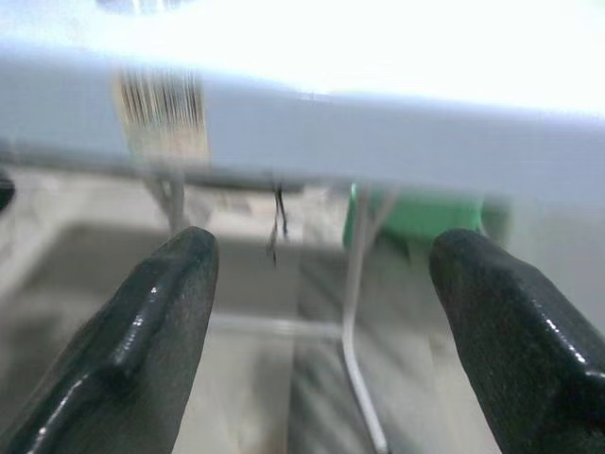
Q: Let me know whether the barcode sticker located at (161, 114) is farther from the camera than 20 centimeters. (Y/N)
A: N
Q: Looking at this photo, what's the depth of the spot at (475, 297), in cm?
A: Around 7.8 centimeters.
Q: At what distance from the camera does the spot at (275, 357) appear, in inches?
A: Its depth is about 34.8 inches.
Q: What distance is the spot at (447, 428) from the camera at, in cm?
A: Depth: 80.1 centimeters.
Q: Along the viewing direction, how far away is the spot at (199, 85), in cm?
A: Looks like 13.4 centimeters.
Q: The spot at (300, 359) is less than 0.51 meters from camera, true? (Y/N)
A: N
